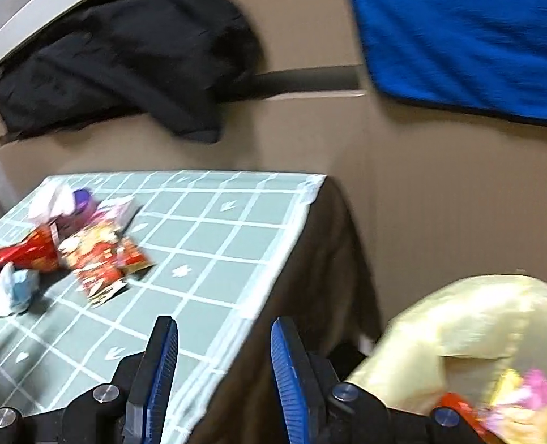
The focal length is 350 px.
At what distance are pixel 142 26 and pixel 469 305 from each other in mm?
411

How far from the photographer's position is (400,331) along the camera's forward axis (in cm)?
20.3

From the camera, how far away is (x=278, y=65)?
34.1cm

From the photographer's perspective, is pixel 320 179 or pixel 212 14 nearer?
pixel 212 14

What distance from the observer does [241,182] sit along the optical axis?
1.333 ft

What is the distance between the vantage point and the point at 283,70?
0.344 m

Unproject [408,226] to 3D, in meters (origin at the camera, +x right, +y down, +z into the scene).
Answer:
(0.161, 0.004, 0.394)

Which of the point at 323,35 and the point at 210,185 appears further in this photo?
the point at 210,185

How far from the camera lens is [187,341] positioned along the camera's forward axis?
24.3cm

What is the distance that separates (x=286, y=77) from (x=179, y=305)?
0.253 meters

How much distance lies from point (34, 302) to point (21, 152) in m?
0.542

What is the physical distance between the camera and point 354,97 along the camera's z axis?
330mm

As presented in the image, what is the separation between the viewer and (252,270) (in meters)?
0.292

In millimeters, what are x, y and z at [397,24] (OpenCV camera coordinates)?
(115, -173, 258)

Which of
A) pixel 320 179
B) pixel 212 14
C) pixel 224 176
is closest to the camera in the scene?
pixel 212 14

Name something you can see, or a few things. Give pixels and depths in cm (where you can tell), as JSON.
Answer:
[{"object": "blue towel", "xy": [507, 29]}, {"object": "pale yellow plastic trash bag", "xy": [502, 333], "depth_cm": 19.4}]

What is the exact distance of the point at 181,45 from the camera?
0.322 m

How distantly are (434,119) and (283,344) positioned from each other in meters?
0.295
